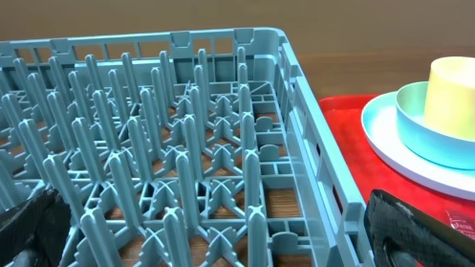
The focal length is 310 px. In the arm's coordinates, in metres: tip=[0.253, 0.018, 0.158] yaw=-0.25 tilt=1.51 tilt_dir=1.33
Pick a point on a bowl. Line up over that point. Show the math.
Bowl: pixel (441, 142)
Where the gripper would land: below the picture
Offset right in the picture ~ 0.212 m
Offset up in the picture ~ 0.176 m
Picture right, in the arm's axes = (cos(yaw), sin(yaw)) = (cos(-0.25), sin(-0.25)) = (0.969, -0.247)
Picture up, in the arm's axes = (-sin(yaw), cos(yaw)) = (0.247, 0.969)
Move = offset right * picture right + offset up * picture up = 0.212 * (0.969, -0.247) + 0.176 * (0.247, 0.969) = (0.249, 0.118) m
Target = tip + move = (0.253, 0.018) + (0.249, 0.118) = (0.502, 0.136) m
Distance to move = sqrt(0.249**2 + 0.118**2) = 0.276 m
Lined up before moving (within 0.02 m)? 0.276 >= 0.02, so no
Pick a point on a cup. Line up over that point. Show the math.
Cup: pixel (470, 100)
Where the gripper would land: below the picture
Offset right in the picture ~ 0.237 m
Offset up in the picture ~ 0.190 m
Picture right, in the arm's axes = (cos(yaw), sin(yaw)) = (cos(-0.25), sin(-0.25)) = (0.969, -0.247)
Picture up, in the arm's axes = (-sin(yaw), cos(yaw)) = (0.247, 0.969)
Move = offset right * picture right + offset up * picture up = 0.237 * (0.969, -0.247) + 0.190 * (0.247, 0.969) = (0.277, 0.126) m
Target = tip + move = (0.253, 0.018) + (0.277, 0.126) = (0.530, 0.144) m
Distance to move = sqrt(0.277**2 + 0.126**2) = 0.304 m
Lined up before moving (within 0.02 m)? 0.304 >= 0.02, so no
